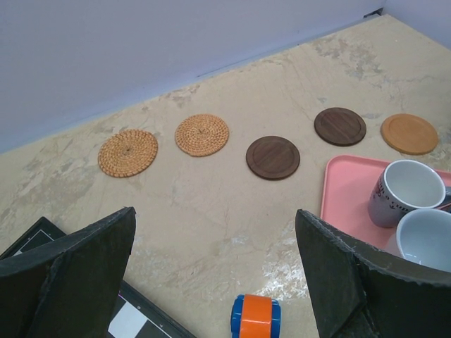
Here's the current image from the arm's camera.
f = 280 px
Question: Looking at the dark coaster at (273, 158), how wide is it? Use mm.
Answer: 89 millimetres.

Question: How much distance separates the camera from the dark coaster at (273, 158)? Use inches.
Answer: 18.1 inches.

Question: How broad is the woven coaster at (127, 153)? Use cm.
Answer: 10.6 centimetres.

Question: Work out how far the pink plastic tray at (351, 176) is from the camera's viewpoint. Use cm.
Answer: 43.6 centimetres.

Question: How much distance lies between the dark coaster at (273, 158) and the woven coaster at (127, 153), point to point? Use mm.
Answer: 256 millimetres.

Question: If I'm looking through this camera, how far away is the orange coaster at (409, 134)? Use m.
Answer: 0.472 metres.

